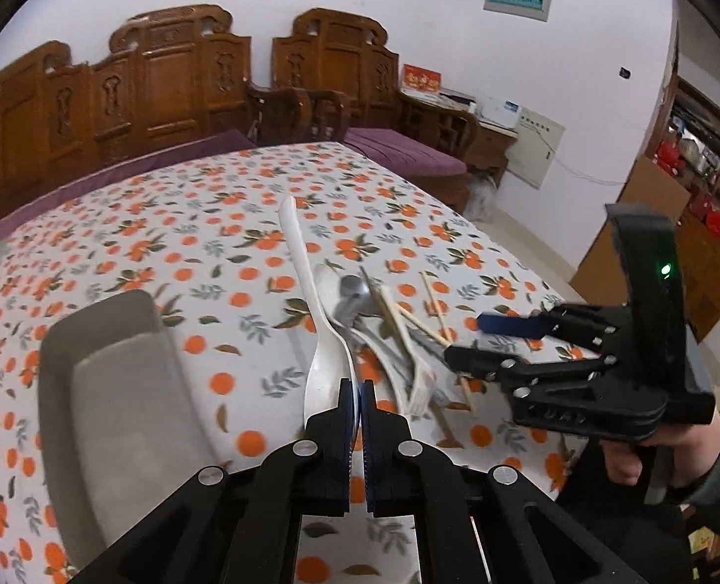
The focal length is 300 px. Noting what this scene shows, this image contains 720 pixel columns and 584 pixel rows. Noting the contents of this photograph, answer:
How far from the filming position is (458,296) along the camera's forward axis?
35.2cm

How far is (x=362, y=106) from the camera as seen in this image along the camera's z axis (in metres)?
1.363

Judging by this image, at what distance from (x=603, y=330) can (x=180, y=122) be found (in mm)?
1362

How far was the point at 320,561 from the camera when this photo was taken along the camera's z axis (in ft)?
0.446

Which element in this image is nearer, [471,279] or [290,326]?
[290,326]

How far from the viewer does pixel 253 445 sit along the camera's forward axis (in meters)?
0.189

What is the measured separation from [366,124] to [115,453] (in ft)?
5.355

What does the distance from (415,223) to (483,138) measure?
4.219 ft

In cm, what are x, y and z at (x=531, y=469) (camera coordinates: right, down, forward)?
(15.1, 15.2, 20.1)

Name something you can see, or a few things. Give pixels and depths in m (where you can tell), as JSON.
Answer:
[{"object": "grey metal tray", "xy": [110, 397], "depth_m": 0.179}, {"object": "white plastic spoon", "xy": [308, 293]}]

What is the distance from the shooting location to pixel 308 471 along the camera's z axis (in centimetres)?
7.0

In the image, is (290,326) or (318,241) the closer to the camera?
(290,326)

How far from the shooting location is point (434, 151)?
1205mm

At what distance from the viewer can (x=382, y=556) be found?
0.143 meters

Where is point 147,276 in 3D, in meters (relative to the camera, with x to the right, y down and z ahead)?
(-0.245, -0.023, 0.289)

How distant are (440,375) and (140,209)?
49.9 centimetres

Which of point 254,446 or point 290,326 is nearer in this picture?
point 254,446

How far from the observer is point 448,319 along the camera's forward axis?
12.66 inches
